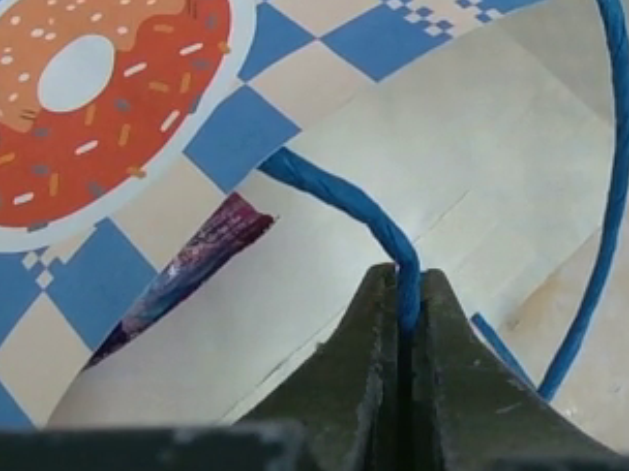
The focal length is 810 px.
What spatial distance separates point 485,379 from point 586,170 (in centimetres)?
30.9

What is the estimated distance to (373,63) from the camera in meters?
0.107

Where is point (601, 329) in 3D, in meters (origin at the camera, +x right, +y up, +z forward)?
(0.131, -0.043, 0.361)

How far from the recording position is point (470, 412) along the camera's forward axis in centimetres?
8.3

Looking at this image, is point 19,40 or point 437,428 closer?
point 437,428

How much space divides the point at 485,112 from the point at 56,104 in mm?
287

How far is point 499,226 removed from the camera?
368 mm

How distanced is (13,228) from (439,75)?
0.960 feet

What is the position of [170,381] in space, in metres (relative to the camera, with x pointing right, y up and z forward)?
(-0.058, -0.060, 0.346)

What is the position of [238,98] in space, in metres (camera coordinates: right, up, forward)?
(-0.010, 0.019, 0.109)

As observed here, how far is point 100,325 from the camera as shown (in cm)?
10.9

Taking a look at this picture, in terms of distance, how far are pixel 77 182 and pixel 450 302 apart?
5.7cm

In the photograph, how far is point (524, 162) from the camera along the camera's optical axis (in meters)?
0.376

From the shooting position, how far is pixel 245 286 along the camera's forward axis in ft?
1.168

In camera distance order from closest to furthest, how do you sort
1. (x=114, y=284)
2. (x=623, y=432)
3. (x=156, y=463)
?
(x=156, y=463) < (x=114, y=284) < (x=623, y=432)

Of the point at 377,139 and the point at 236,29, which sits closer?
the point at 236,29

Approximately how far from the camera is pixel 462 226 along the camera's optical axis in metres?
0.367

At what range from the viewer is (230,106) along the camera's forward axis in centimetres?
10.9

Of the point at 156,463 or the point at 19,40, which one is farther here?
the point at 19,40

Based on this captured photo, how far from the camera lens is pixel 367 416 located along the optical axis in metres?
0.083

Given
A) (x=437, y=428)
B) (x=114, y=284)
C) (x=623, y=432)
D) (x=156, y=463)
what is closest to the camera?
(x=156, y=463)

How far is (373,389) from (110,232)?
43mm

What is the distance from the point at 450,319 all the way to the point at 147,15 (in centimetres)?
6.3
